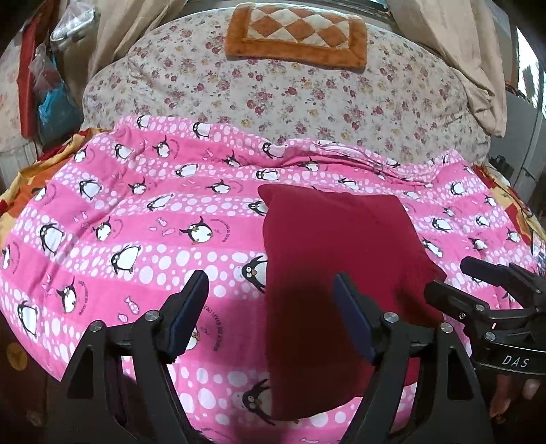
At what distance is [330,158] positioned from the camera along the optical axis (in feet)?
1.54

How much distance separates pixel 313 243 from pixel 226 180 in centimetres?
28.6

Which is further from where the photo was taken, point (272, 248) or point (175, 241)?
point (175, 241)

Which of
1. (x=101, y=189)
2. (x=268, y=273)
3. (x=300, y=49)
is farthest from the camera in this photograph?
(x=300, y=49)

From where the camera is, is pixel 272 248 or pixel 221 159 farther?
pixel 221 159

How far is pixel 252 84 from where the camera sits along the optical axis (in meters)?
0.46

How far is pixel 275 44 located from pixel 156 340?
626 mm

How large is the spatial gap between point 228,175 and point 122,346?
0.42 metres

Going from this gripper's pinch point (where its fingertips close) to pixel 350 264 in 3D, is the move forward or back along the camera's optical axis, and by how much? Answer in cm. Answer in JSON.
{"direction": "forward", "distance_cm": 4.4}

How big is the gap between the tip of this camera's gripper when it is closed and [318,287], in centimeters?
5.2

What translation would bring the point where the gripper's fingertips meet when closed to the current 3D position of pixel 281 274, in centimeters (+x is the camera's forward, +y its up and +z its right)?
(4.4, -0.8, 1.0)

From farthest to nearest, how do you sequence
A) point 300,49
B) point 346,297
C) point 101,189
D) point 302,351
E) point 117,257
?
point 300,49
point 101,189
point 117,257
point 302,351
point 346,297

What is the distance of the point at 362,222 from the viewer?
210 mm

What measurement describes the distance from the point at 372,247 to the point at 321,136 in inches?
15.32

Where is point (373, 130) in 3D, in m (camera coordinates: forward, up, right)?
(0.489, 0.258, 0.284)

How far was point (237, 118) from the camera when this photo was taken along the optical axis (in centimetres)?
48.1

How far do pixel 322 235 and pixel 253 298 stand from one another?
98 mm

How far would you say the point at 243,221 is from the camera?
30.8cm

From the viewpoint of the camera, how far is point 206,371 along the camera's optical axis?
0.15 meters

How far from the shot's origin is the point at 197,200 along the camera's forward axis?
35.2cm

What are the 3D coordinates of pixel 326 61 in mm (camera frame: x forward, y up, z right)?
(427, 434, 150)

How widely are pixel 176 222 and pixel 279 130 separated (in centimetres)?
33.8

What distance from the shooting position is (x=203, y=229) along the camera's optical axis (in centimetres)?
28.9

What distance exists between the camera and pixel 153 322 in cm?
6.7

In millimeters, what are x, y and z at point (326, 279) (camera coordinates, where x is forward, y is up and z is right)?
(165, -46, 46)

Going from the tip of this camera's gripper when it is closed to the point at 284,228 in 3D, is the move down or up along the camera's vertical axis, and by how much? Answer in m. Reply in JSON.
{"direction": "up", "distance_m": 0.030}

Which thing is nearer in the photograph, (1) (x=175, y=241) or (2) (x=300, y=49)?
(1) (x=175, y=241)
